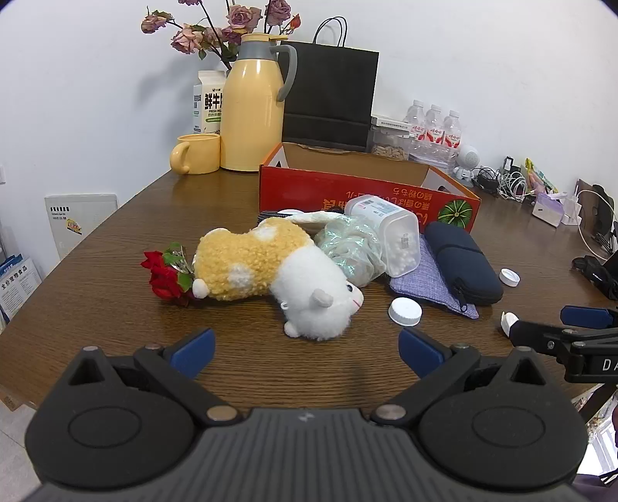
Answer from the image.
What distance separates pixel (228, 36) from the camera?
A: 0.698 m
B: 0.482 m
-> B
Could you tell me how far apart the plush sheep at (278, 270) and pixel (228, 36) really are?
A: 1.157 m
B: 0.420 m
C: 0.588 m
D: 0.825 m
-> C
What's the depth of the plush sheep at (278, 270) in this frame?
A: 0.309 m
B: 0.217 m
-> B
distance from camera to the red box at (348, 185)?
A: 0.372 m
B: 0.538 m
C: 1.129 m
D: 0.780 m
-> A
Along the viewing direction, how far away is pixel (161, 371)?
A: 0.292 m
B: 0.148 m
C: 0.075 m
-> C
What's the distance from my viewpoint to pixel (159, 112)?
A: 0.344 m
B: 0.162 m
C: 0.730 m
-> C
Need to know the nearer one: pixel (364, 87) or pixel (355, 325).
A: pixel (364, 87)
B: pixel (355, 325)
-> B
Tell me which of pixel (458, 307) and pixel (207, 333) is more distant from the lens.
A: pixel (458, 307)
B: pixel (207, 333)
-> A
